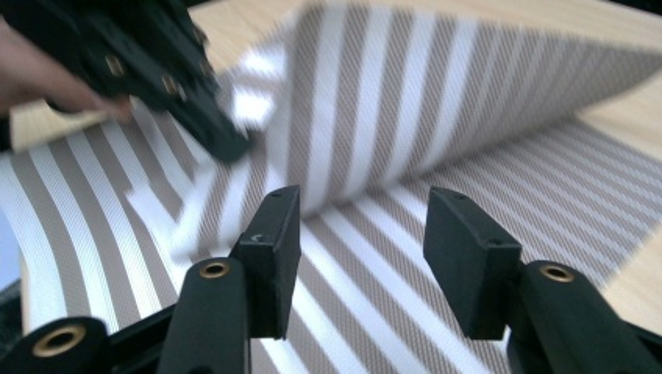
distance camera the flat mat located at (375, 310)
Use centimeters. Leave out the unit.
17.8
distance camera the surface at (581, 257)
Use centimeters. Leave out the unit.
18.8
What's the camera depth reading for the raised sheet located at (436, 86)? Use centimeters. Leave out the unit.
17.9
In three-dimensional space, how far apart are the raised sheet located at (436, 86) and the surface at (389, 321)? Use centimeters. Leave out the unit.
12.5
